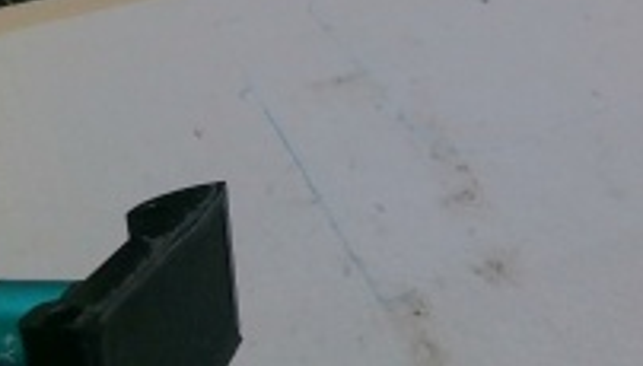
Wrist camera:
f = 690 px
Prompt: Find which of the spot at (482, 62) and the spot at (536, 202) lies farther from the camera.
Response: the spot at (482, 62)

Prompt: Does the camera see the spot at (389, 7) at a greater distance than the spot at (192, 128)? (Y/N)
Response: Y

Prompt: Tell me the distance from the viewpoint to the spot at (297, 128). (in inches) Round it.
Response: 13 in

Prompt: camera to the spot at (549, 90) distance pls
(in inches) Round it.
Response: 13 in

Prompt: How far away from the viewer does the spot at (603, 106) sit? (in inches) Round it.
Response: 12 in

